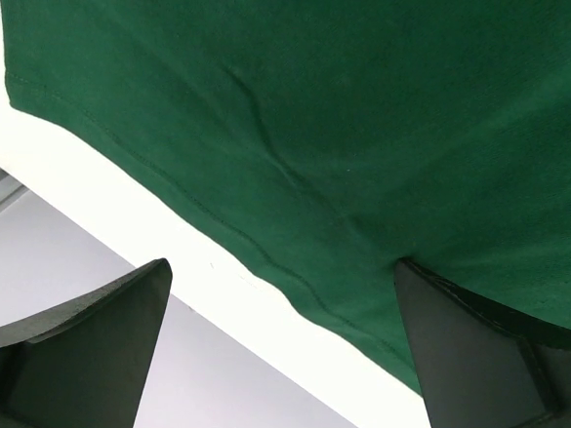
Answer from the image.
The surface at (289, 285) and the surface at (187, 416) are 226 mm apart.
Between the surface at (289, 285) and the surface at (104, 413), the one closer to the camera is the surface at (104, 413).
The surface at (20, 236) has a depth from the camera of 343 mm.
The photo places the surface at (162, 3) at a depth of 113 mm.
